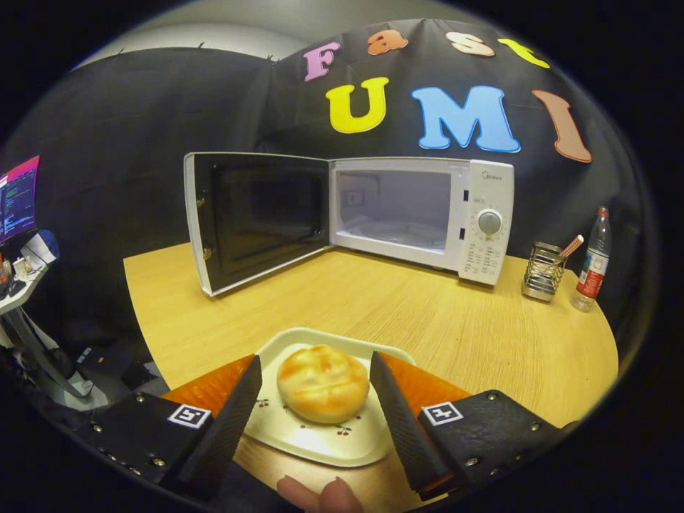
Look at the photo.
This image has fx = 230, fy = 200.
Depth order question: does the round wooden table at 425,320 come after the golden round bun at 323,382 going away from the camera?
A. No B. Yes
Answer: B.
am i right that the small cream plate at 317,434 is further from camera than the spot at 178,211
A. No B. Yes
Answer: A.
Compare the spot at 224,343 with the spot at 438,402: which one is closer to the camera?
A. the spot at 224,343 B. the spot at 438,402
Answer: B.
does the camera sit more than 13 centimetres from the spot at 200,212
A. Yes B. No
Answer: A.
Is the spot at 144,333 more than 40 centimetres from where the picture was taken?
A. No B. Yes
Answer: A.
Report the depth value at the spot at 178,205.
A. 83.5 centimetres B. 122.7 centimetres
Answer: A.
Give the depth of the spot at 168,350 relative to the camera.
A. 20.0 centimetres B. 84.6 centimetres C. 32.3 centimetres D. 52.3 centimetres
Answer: A.
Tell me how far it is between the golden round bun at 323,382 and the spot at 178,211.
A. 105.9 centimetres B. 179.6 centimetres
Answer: A.
